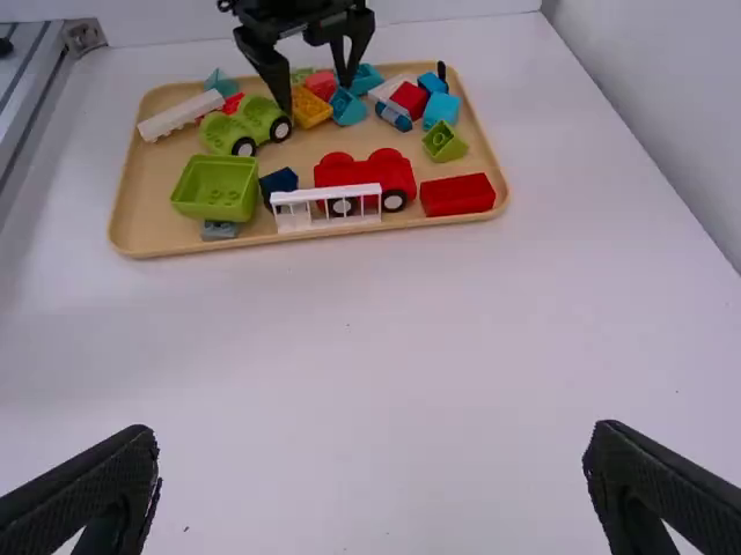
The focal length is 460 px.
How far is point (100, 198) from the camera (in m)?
0.45
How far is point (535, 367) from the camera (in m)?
0.35
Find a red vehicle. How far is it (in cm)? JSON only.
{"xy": [365, 172], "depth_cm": 42.9}
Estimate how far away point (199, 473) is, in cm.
30.5
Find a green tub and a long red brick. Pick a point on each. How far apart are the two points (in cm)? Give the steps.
Green tub: at (217, 186), depth ≈ 42.3 cm
Long red brick: at (457, 194), depth ≈ 42.1 cm
Offset in the image plane ≈ 22.4 cm
Depth offset = 42.3 - 42.1 = 0.2 cm
Straight-line distance = √(offset in the image plane² + depth offset²) = √(22.4² + 0.2²) = 22.4 cm
